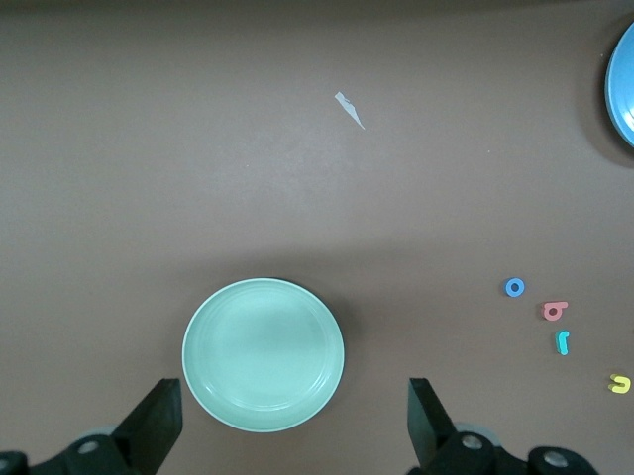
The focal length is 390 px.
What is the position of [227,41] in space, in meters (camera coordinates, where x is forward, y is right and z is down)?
(0.457, -0.111, -0.241)

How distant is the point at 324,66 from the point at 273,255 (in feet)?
0.787

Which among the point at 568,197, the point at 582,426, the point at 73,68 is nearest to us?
the point at 73,68

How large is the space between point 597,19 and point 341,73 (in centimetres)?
32.6

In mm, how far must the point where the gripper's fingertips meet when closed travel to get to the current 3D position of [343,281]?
330

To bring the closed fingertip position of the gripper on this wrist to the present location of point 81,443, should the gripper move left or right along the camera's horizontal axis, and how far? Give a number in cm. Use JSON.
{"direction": "left", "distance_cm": 5.4}

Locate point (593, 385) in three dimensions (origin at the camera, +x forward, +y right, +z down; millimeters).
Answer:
(520, 374, 197)

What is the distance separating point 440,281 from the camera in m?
0.497

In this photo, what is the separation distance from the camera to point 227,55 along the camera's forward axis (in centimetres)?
45.9

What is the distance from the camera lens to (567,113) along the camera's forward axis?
48.3cm

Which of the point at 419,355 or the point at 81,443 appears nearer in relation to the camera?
the point at 81,443

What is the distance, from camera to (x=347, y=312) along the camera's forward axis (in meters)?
0.496

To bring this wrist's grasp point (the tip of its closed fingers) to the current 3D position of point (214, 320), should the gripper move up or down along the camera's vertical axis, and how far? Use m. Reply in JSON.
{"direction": "down", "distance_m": 0.036}

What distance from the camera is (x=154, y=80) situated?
1.502 ft

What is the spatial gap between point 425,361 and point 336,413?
0.449 ft

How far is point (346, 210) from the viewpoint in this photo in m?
0.483

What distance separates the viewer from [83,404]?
0.494 m

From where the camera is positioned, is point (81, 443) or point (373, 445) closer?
point (81, 443)

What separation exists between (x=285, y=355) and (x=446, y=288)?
8.86 inches

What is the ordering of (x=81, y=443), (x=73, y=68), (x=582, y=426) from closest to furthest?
(x=81, y=443) < (x=73, y=68) < (x=582, y=426)

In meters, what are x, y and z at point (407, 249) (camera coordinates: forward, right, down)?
(0.491, 0.112, 0.010)

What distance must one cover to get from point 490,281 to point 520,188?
4.94 inches

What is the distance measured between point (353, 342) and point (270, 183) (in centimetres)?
23.0

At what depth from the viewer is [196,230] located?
1.568 feet

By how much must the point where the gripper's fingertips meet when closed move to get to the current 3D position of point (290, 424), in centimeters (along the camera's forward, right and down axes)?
(31.5, -2.6, 16.7)

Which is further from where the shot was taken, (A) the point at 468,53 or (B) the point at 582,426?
(B) the point at 582,426

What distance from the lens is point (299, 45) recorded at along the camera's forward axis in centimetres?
46.1
